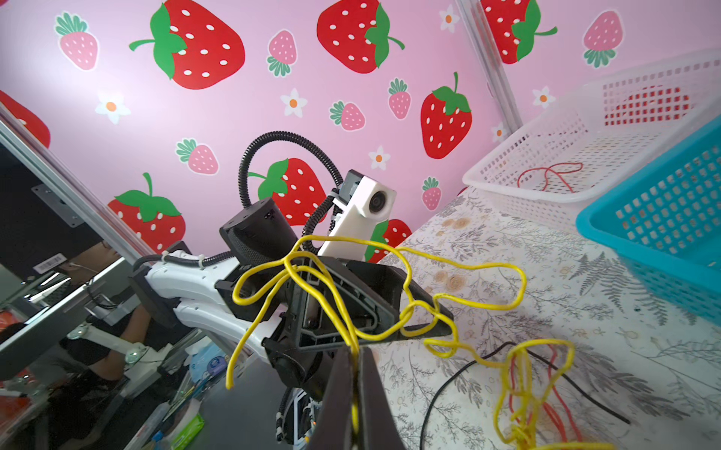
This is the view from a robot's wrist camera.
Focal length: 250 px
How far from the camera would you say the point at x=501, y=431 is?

26.9 centimeters

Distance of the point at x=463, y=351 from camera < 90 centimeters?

yes

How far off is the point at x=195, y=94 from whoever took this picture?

58.1 centimeters

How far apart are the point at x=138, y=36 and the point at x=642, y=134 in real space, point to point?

102.4 centimeters

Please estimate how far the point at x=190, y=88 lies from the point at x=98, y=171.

27.0 centimeters

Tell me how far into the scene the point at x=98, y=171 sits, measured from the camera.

56.8 centimeters

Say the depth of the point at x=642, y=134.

47.0 centimeters

